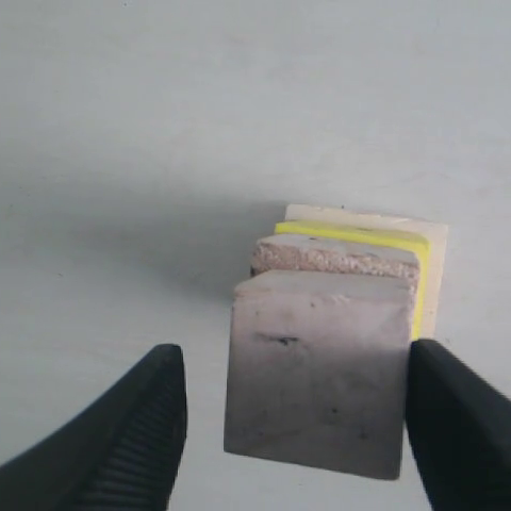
- Say how the jaws should travel, in their own frame, to arrive at the small cube at (319, 341).
- Right 0.5 cm; up 1.3 cm; back 0.3 cm
